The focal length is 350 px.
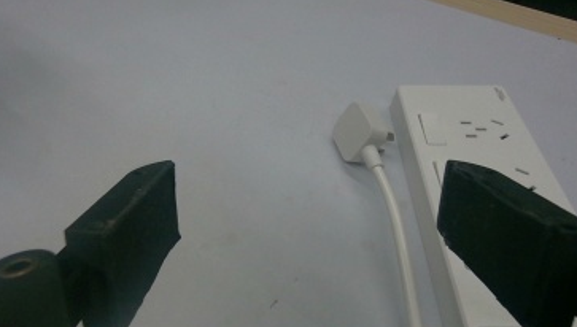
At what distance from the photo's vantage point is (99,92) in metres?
0.308

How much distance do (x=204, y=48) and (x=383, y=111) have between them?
0.191 meters

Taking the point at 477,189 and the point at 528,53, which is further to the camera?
the point at 528,53

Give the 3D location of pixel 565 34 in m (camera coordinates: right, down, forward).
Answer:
(0.305, -0.143, 0.388)

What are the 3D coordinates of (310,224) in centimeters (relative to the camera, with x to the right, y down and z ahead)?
(1.5, 4.1, 23.3)

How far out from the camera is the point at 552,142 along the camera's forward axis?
0.280m

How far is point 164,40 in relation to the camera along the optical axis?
0.358 m

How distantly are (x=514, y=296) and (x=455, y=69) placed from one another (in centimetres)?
30.6

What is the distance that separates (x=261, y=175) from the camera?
0.840 ft

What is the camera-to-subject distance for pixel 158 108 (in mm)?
297

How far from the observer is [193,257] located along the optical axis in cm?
21.7

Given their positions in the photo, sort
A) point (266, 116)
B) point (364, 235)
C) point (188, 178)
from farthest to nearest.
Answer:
1. point (266, 116)
2. point (188, 178)
3. point (364, 235)

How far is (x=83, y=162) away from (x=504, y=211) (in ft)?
0.904

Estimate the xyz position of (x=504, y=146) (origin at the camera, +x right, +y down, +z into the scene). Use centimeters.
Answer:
(15.0, -1.2, 24.4)

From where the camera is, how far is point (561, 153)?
0.274m

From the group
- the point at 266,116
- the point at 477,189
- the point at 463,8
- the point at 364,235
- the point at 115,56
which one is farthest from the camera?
the point at 463,8

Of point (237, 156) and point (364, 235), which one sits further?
point (237, 156)

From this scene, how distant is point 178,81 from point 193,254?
0.173 meters

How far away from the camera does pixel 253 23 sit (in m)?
0.380

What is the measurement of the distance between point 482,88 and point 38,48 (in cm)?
42.6

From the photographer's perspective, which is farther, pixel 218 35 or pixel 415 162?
pixel 218 35

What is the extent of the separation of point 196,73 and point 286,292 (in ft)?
0.723

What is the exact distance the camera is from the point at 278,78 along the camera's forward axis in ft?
1.059
